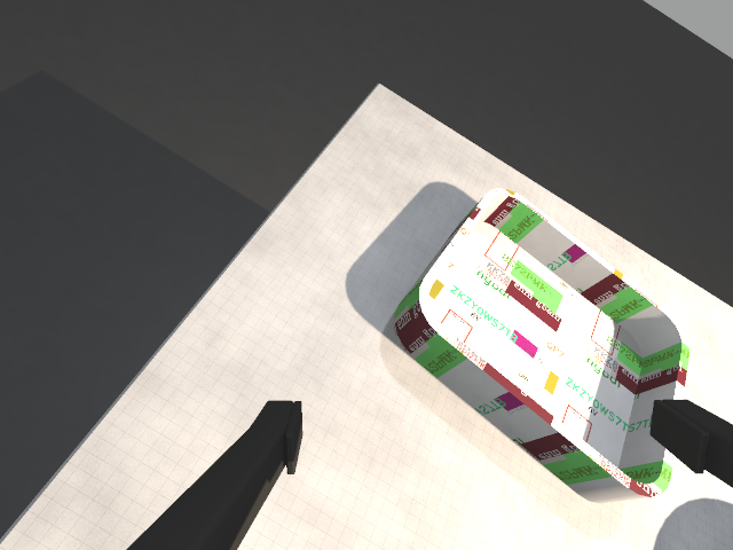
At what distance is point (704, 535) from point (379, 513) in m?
0.263

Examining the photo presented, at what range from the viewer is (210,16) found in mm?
1696

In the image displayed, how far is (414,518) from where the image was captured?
11.14 inches

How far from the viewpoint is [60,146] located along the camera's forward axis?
1201mm

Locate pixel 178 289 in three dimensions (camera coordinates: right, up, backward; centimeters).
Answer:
(-46.7, -3.6, -112.7)

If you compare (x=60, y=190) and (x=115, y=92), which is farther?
(x=115, y=92)

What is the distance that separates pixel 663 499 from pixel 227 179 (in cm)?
126.2

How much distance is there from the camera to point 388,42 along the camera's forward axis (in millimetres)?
2052

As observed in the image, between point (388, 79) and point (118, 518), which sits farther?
point (388, 79)

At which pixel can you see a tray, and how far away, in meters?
(549, 347), 0.391 meters

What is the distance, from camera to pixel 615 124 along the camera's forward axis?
2.448m

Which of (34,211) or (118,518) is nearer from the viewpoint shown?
(118,518)

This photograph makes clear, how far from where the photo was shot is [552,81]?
7.986ft

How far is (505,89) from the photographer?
7.271 ft

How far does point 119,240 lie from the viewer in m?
1.134

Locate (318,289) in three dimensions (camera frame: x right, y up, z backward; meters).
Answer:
(-0.035, -0.011, -0.339)

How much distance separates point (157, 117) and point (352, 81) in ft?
2.545

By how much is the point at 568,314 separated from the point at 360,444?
9.20 inches
